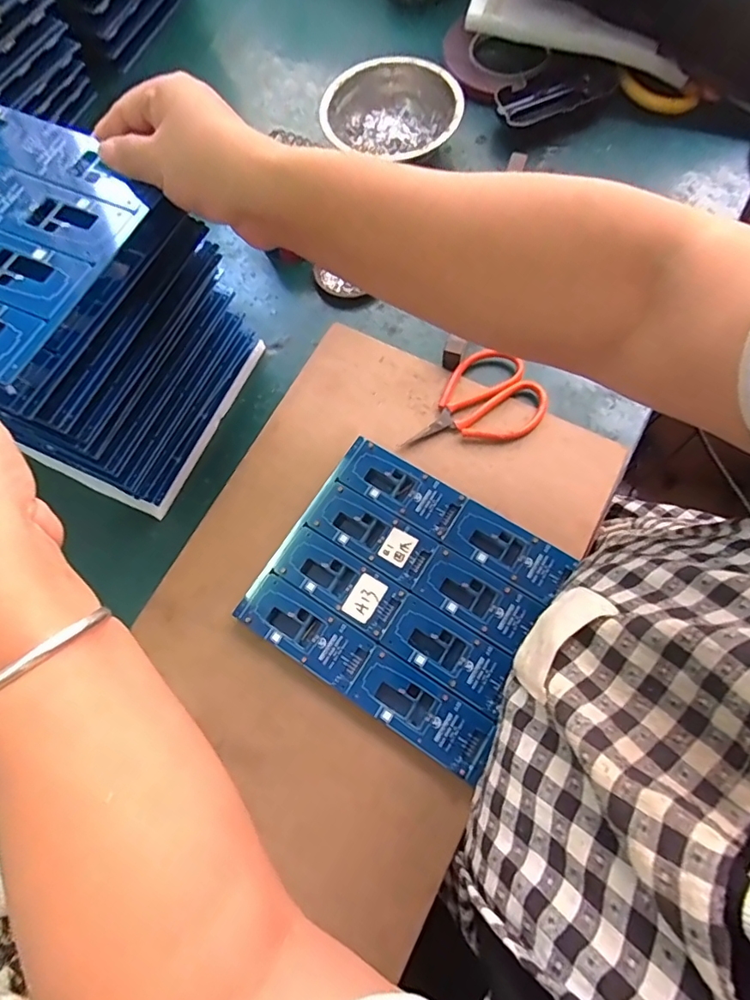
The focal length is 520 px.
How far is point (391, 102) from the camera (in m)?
0.477
